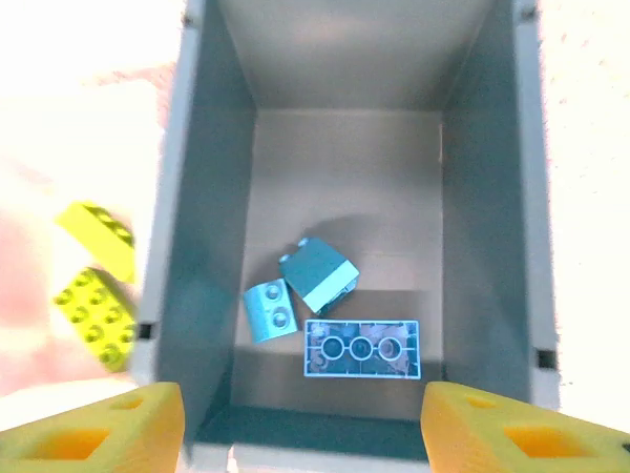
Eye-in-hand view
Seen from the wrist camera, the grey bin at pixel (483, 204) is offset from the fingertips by 3.4in right.
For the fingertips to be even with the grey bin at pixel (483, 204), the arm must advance 4.6in.
